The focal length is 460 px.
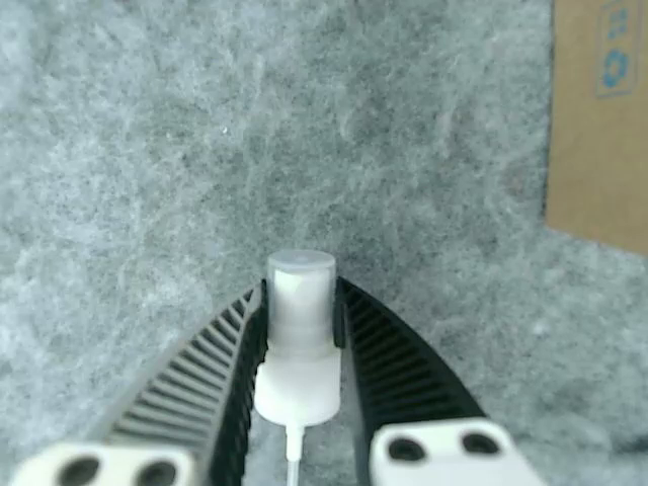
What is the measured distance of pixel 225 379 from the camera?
0.09 m

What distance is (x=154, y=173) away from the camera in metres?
0.12

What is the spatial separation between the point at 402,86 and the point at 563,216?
0.167 ft

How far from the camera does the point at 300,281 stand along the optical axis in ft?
0.37

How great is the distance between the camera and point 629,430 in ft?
0.45

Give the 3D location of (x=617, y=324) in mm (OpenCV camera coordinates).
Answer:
(83, 22, 129)

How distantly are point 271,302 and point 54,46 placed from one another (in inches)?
3.20

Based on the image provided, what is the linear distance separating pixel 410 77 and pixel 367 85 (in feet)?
0.04

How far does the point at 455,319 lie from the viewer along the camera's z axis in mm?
127

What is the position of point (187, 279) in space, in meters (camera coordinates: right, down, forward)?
(-0.036, 0.009, 0.122)

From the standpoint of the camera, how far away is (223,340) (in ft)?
0.33

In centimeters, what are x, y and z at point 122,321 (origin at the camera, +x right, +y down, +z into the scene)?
(-5.4, 2.0, 12.4)

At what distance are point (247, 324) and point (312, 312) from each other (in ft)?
0.06

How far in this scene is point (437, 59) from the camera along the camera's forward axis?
0.371 feet

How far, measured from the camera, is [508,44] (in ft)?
0.37

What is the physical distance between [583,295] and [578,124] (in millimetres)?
49

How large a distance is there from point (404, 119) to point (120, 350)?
0.320 ft

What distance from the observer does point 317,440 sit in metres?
0.13
